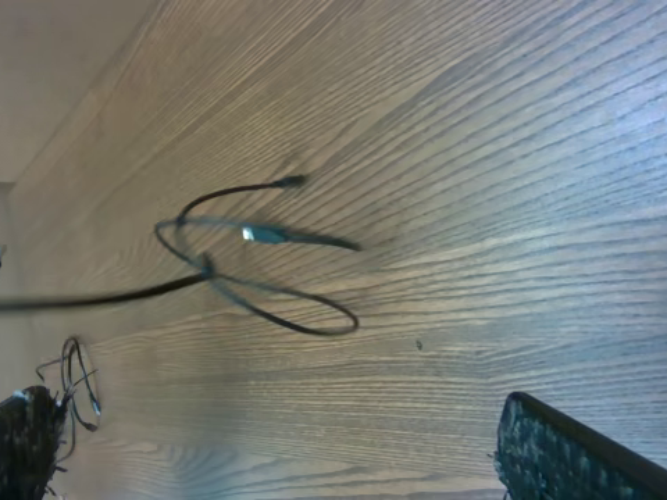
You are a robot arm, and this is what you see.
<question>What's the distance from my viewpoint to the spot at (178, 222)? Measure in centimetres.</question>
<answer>53.3</answer>
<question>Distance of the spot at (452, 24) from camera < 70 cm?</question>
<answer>yes</answer>
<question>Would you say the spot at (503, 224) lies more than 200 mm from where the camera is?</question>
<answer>yes</answer>
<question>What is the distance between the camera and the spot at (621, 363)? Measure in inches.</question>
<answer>10.8</answer>
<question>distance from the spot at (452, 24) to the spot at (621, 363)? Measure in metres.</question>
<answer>0.237</answer>
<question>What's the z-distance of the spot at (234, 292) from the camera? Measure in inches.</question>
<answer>19.0</answer>
